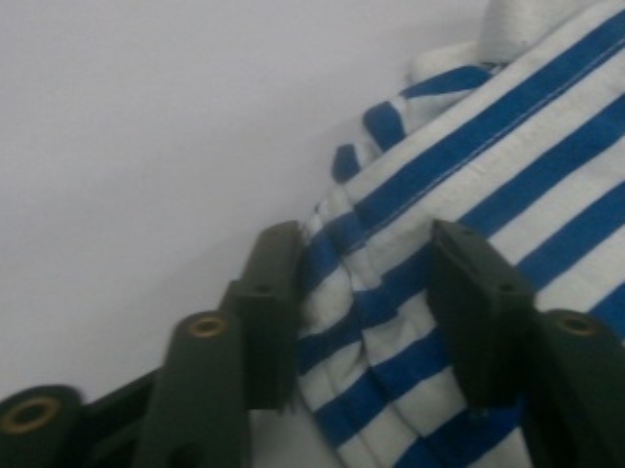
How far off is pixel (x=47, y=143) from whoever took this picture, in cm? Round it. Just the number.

13

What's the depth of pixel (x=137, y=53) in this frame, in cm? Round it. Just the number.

15

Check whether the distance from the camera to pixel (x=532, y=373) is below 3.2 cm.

nope

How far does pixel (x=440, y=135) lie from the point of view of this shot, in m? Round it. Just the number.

0.11

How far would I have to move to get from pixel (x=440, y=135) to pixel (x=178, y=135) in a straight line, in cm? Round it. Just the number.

8

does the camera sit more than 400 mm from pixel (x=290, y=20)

nope

